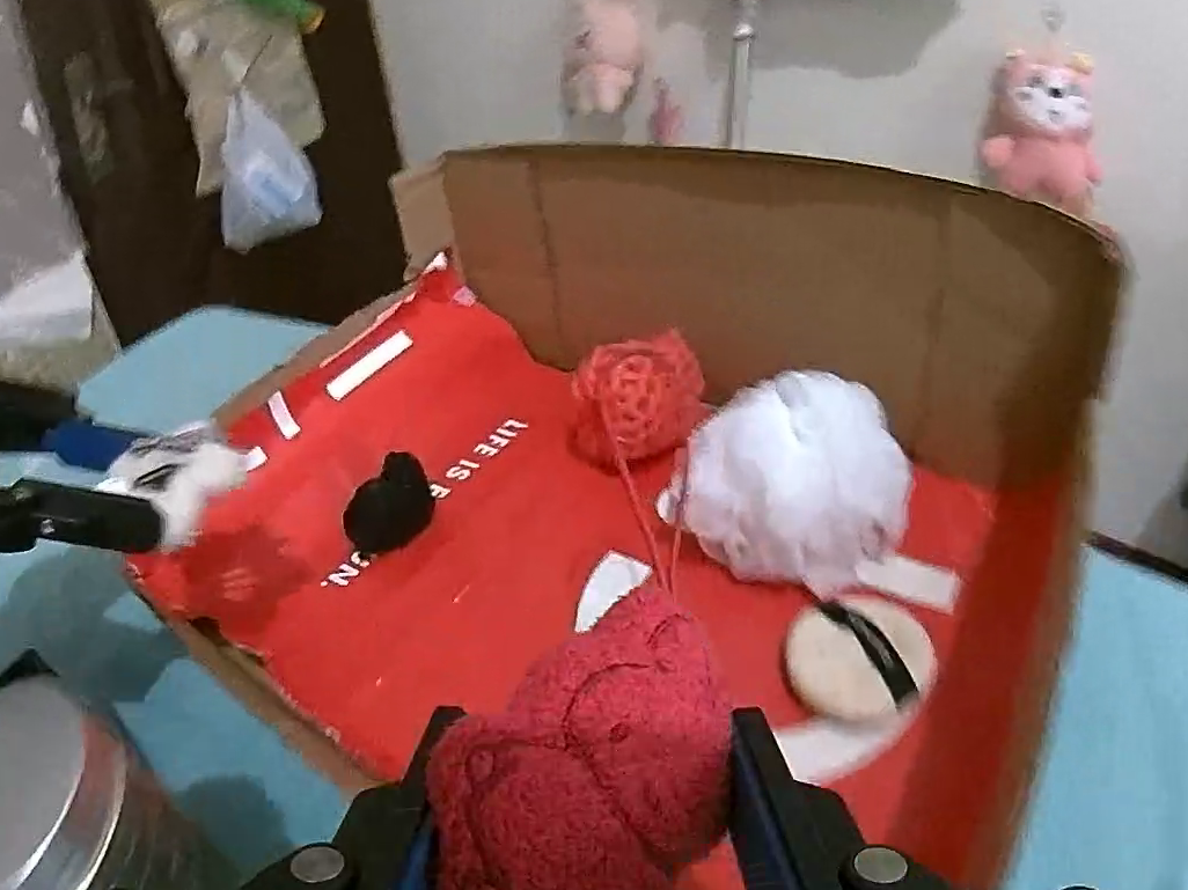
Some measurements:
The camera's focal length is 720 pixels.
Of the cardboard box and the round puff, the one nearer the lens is the round puff.
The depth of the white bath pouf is 0.241 m.
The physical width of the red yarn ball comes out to 0.065 m.
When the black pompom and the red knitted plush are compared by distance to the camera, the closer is the red knitted plush.
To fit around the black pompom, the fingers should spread 0.035 m.
